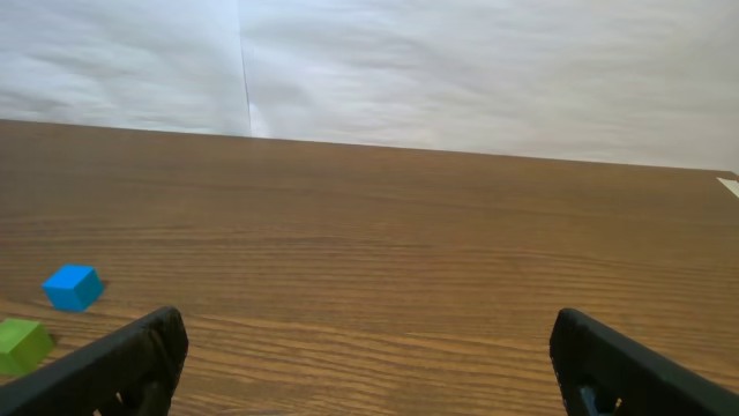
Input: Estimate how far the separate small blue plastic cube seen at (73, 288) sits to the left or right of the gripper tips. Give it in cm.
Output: Centering the tool tip on the separate small blue plastic cube seen at (73, 288) calls for a sideways translation of 24.1 cm left.
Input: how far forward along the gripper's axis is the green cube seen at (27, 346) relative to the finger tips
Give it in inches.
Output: In the pointing direction, the distance still to close between the jaws and the green cube seen at (27, 346) is 4.2 in.
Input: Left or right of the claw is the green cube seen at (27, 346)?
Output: Relative to the gripper, the green cube seen at (27, 346) is on the left.
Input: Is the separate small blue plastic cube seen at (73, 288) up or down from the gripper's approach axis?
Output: For pointing at the separate small blue plastic cube seen at (73, 288), the required vertical shift in the tool frame is down.
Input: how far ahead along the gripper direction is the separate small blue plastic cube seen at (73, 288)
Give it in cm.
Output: Along where the gripper points, the separation between its tips and the separate small blue plastic cube seen at (73, 288) is 15.9 cm.
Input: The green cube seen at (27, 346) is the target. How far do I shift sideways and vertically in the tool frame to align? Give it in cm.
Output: The alignment correction needed for the green cube seen at (27, 346) in gripper coordinates is 23.7 cm left and 13.0 cm down.
